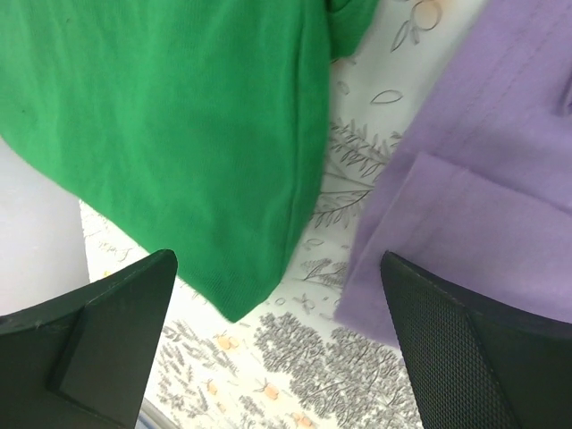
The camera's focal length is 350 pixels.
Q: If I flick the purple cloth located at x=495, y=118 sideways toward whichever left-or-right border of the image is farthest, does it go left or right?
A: left
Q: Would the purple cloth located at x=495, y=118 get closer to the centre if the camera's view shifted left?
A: no
